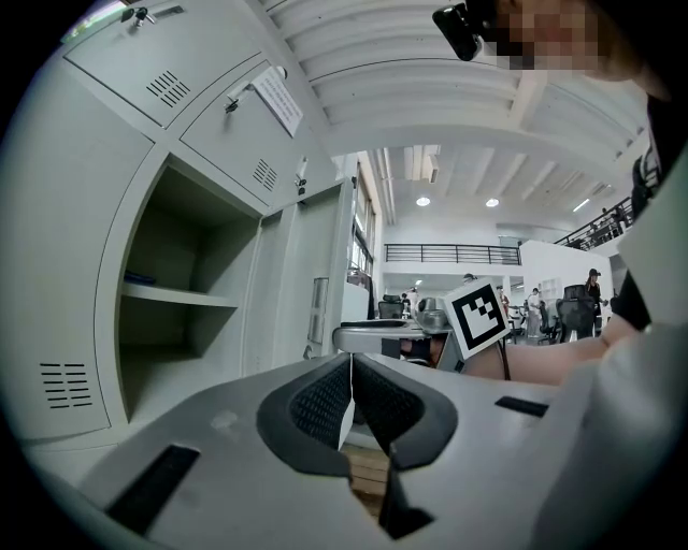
[request] What distance separates the spot at (453,303) from the spot at (430,346)? Measure in cm.
[reply] 5.1 centimetres
[request] Is the spot at (314,380) nearer to the camera than the spot at (453,303), or the other way round?
[reply] the spot at (314,380)
[request] So how far away from us is the spot at (430,350) in this picture? Measure in cm.
[reply] 14.9 centimetres
[request] How much extra depth does the spot at (430,346) have over the spot at (312,368)? Measure in cm.
[reply] 6.9 centimetres
[request] I need to know which is nearer the camera, the spot at (447,187) or the spot at (212,316).
[reply] the spot at (212,316)
